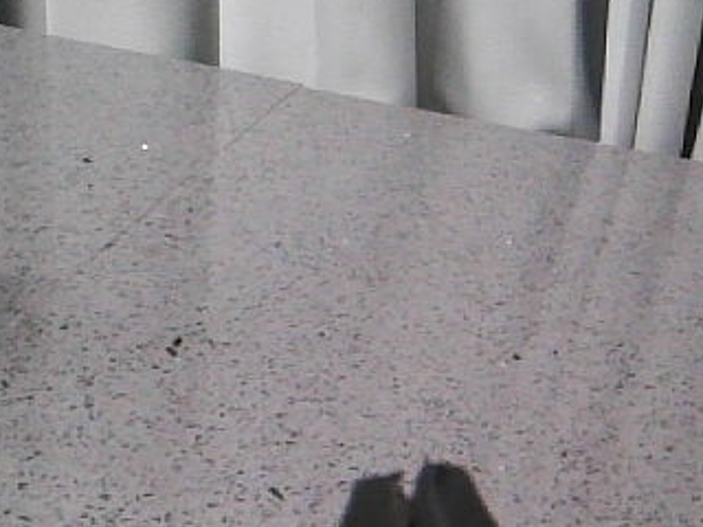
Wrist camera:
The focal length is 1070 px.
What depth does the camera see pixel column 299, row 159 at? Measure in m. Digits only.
0.564
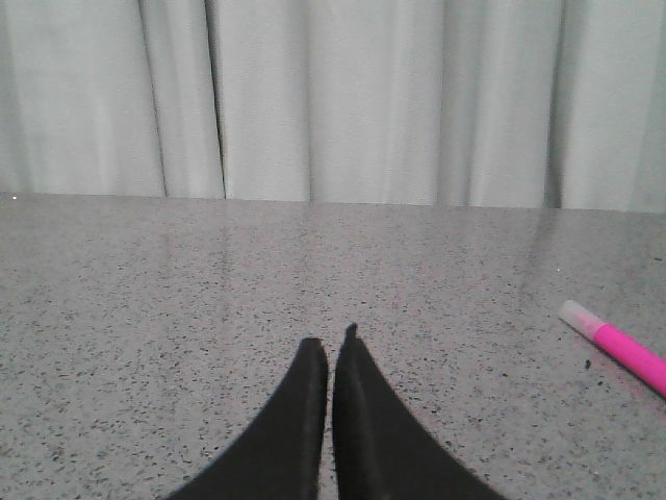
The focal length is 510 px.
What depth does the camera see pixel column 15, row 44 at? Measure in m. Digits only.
0.564
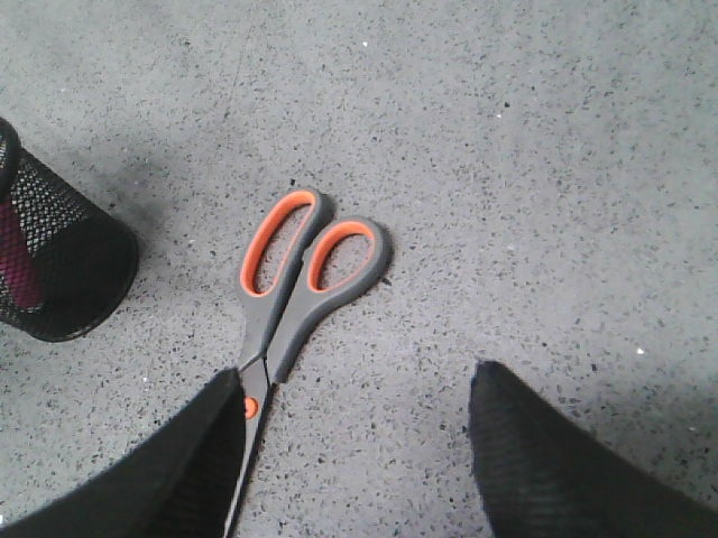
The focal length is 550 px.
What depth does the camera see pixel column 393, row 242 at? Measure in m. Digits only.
0.282
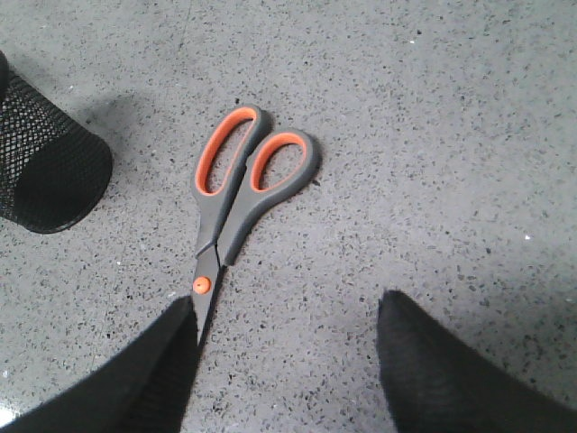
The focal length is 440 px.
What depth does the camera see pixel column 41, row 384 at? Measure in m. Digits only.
0.262
